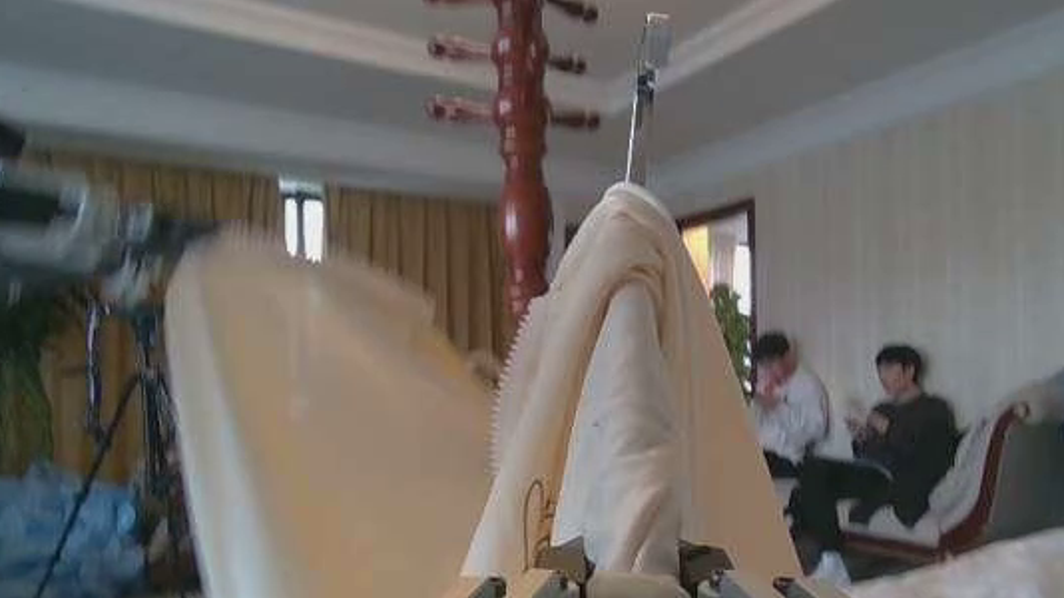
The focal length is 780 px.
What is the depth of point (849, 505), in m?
3.489
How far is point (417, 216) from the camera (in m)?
5.425
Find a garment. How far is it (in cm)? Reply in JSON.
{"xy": [792, 427], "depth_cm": 447.9}
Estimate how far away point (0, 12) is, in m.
3.154
